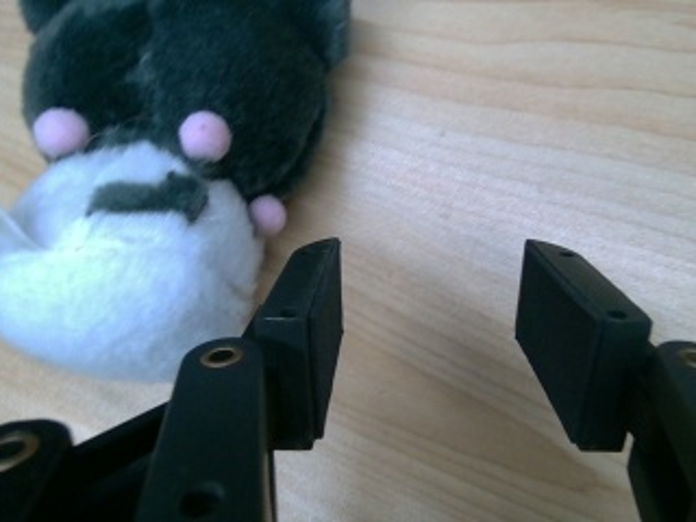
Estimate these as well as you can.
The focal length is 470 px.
(1) Which object has the greater depth, the plush toy at x=151, y=172 or pixel x=283, y=320?
Solution: The plush toy at x=151, y=172.
(2) From where the camera stands, is pixel x=375, y=90 or pixel x=192, y=303 closer?
Solution: Pixel x=192, y=303.
(3) Which is further off, pixel x=401, y=349 or pixel x=64, y=359?
Solution: Pixel x=401, y=349.
(4) Determine whether pixel x=142, y=51 is located at a distance greater than 200 mm from the camera.
Solution: Nope.
(5) What's the distance from my viewpoint to pixel x=510, y=486?
Solution: About 113 mm.
